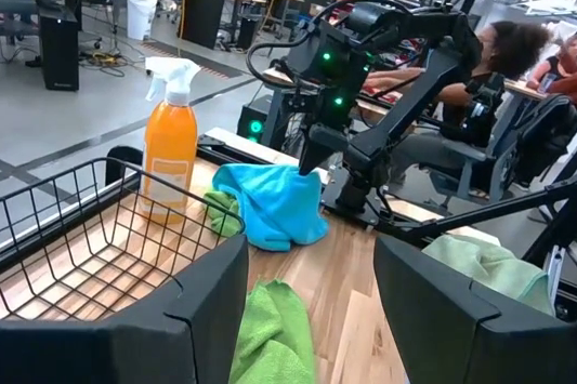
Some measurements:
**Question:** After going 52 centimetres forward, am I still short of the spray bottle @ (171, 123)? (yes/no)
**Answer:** no

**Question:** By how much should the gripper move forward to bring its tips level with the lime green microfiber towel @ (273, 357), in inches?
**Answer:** 7.7 inches forward.

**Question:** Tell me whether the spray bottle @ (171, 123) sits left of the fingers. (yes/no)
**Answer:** yes

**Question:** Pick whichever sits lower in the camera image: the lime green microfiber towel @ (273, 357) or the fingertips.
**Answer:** The lime green microfiber towel @ (273, 357).

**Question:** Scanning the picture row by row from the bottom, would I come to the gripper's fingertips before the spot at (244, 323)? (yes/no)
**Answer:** No.

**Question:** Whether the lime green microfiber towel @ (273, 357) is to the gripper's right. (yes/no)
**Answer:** no

